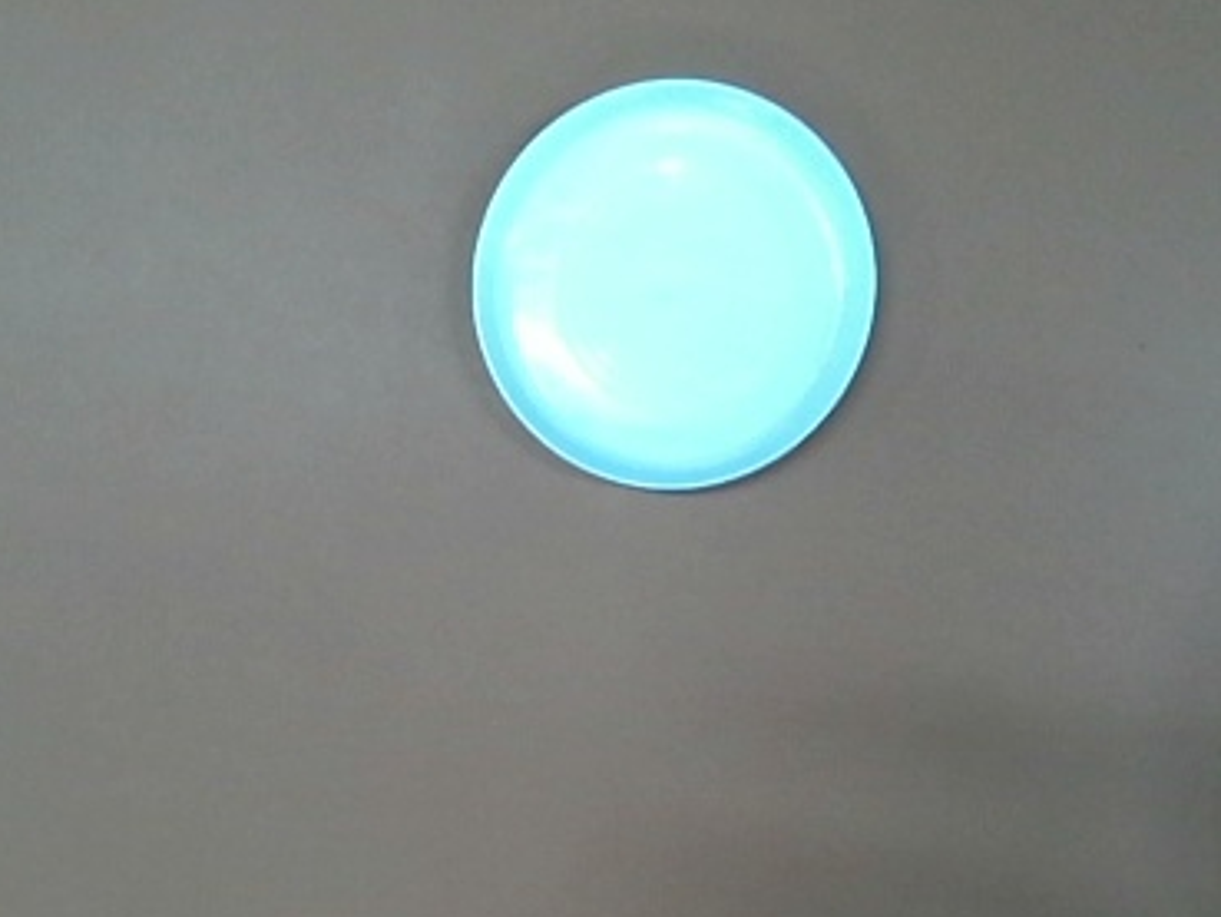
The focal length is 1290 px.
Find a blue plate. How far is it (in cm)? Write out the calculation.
Pixel: (673, 273)
Endpoints: (675, 81), (675, 488)
Span in the image = 488 - 81 = 407 px
Real span: about 18.5 cm
Distance from the camera = focal length * real span / span in the image = 1290 * 18.5 / 407 = 58.6 cm
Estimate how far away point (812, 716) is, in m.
0.63
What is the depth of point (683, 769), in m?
0.63
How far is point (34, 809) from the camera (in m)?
0.66
